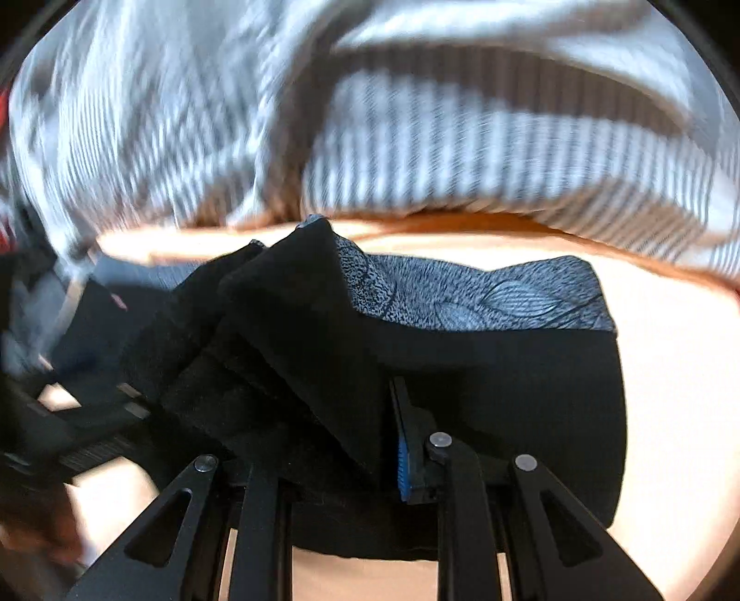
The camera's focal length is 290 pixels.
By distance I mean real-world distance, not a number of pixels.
line length point (x=410, y=477) to point (x=453, y=465): 1.2 cm.
point (x=438, y=470) camera distance: 7.1 cm.
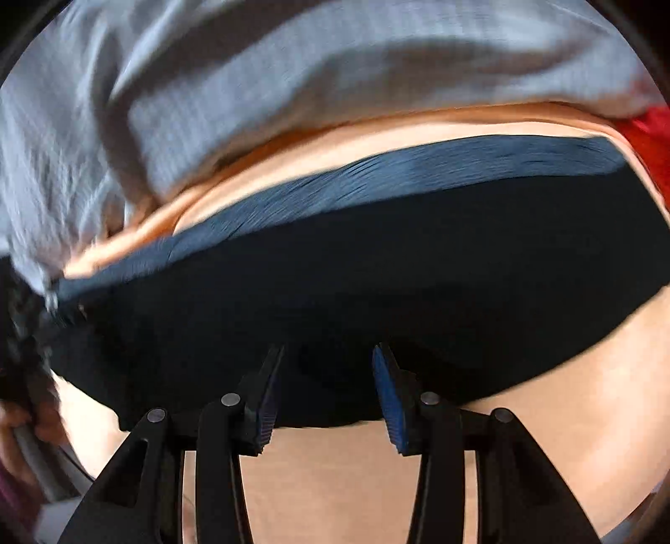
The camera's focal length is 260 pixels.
line length point (x=419, y=107) to point (x=227, y=423): 26.3 cm.
point (x=419, y=107) camera distance: 18.6 cm.
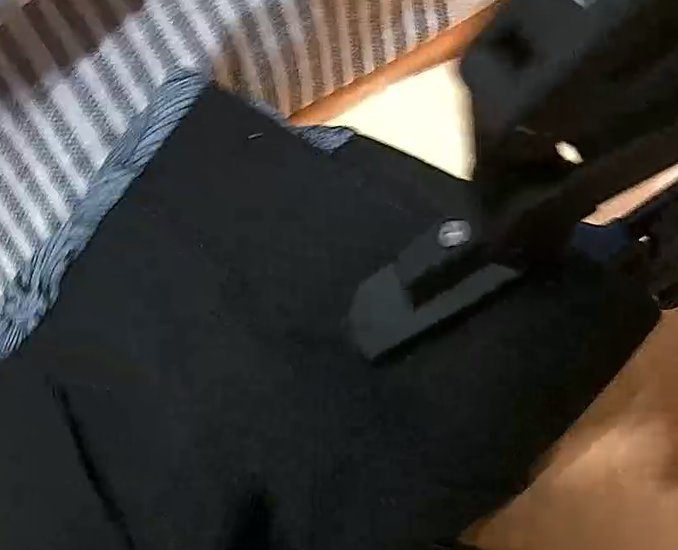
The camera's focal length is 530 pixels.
line length point (x=368, y=85) to point (x=266, y=17): 6.8 cm.
point (x=149, y=65) camera distance: 21.8 cm.
